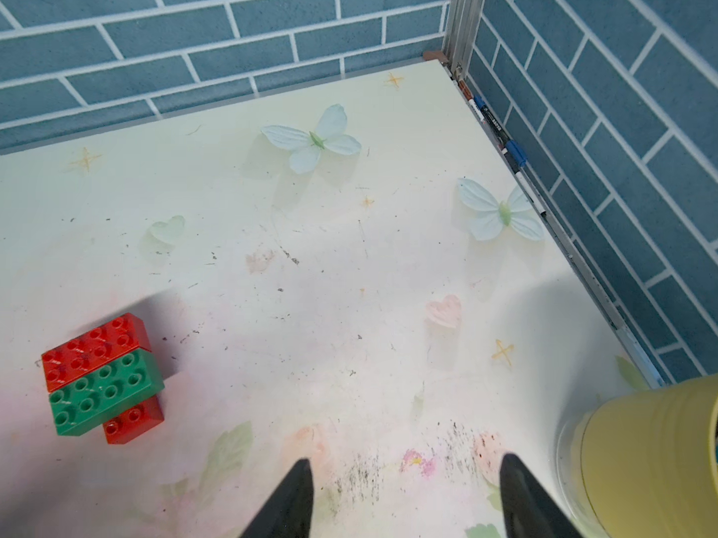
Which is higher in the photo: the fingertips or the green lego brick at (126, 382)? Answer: The green lego brick at (126, 382).
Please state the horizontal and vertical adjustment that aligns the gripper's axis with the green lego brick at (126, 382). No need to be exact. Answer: Left by 216 millimeters and down by 98 millimeters.
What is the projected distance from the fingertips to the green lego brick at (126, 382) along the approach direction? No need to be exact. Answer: About 138 millimeters.
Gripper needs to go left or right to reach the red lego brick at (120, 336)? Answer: Left.
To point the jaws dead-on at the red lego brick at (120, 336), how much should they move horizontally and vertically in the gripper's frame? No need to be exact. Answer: Left by 233 millimeters and down by 77 millimeters.
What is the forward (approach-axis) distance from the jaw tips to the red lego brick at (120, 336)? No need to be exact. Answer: About 164 millimeters.
